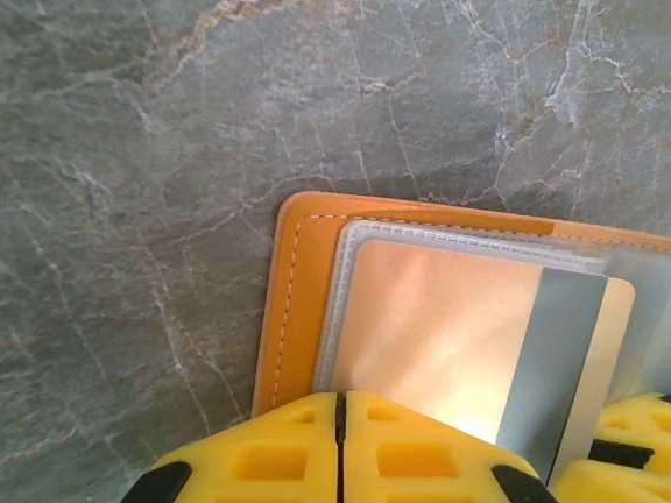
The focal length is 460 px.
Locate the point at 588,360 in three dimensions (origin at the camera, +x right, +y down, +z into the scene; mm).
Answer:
(50, 21, 90)

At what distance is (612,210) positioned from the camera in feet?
0.443

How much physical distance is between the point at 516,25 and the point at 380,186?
44mm

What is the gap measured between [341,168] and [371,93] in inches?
0.55

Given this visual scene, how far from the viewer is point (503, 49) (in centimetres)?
9.3

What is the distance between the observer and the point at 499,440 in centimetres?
9.6

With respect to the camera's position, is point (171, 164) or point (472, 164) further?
point (472, 164)

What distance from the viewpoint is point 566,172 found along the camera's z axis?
0.117m

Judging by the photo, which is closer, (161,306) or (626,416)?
(161,306)

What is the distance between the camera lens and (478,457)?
6.5 cm

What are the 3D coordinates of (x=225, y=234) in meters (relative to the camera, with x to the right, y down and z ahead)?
(-0.018, -0.003, 0.075)

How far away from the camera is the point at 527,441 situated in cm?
9.5

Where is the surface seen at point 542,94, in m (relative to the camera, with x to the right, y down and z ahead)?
(0.047, -0.036, 0.103)

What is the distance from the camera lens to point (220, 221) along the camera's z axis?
74mm

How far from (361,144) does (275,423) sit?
0.050 meters

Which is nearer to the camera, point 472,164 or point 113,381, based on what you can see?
point 113,381

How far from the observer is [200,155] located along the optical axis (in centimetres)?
6.9

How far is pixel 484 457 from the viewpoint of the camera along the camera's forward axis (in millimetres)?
65

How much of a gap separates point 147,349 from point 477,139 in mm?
76

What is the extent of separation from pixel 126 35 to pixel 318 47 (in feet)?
0.094
